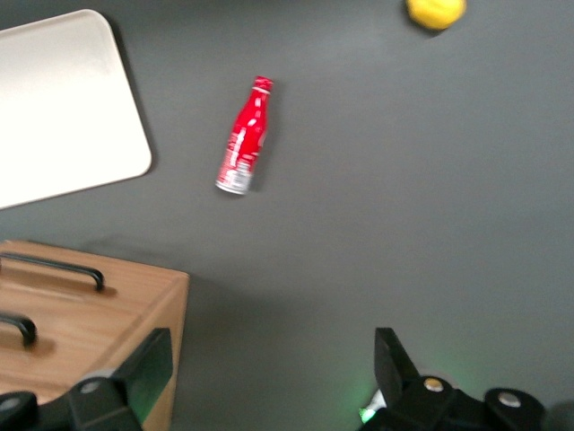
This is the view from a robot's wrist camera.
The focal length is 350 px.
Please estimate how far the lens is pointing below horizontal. Approximately 77°
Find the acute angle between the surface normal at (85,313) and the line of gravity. Approximately 90°
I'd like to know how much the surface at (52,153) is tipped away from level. Approximately 0°
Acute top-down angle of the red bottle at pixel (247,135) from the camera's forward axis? Approximately 17°
